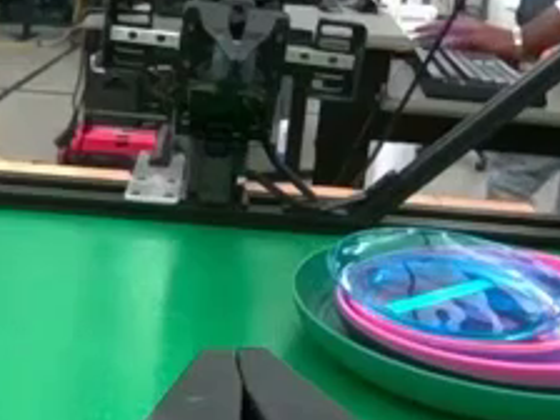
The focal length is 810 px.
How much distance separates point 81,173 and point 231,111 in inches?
7.50

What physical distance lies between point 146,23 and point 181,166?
0.803 ft

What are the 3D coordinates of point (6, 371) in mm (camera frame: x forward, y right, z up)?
(453, -160, -94)

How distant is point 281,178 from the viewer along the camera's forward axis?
2.765 ft

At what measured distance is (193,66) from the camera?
56.0 cm

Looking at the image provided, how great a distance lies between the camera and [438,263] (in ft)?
1.853

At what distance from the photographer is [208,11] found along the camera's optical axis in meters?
0.561

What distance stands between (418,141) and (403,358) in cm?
82.0

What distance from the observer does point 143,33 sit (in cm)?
57.7

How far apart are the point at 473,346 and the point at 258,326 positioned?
0.153 metres

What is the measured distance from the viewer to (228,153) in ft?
2.485

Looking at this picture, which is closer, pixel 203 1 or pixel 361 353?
pixel 361 353

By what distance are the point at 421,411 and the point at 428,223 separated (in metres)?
0.373

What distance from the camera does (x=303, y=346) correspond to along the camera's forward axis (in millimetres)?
529

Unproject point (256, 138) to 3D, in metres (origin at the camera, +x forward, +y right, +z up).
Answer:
(0.746, -0.024, 0.064)

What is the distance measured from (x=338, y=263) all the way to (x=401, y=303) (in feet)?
0.209

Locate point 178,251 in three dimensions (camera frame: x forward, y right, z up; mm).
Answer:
(672, -86, -35)

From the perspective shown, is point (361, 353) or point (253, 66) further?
point (253, 66)

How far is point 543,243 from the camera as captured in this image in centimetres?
79.9

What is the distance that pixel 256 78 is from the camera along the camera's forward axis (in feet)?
1.884
